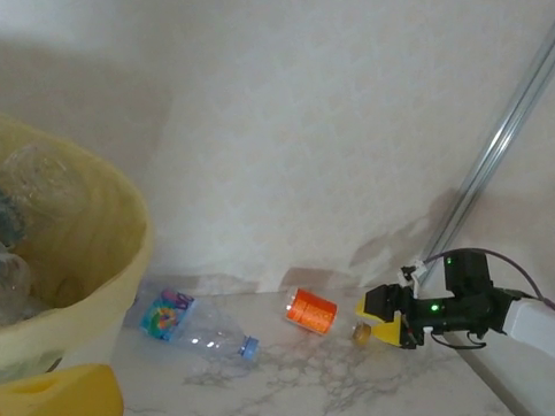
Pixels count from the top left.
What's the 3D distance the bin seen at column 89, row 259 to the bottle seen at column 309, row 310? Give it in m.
Close to 0.410 m.
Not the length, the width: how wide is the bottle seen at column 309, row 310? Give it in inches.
2.1 in, roughly.
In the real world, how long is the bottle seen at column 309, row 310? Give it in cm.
It measures roughly 16.1 cm.
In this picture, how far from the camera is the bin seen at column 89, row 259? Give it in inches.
The camera is 15.3 in from the bin seen at column 89, row 259.
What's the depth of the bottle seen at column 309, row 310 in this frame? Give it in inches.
That's 29.6 in.
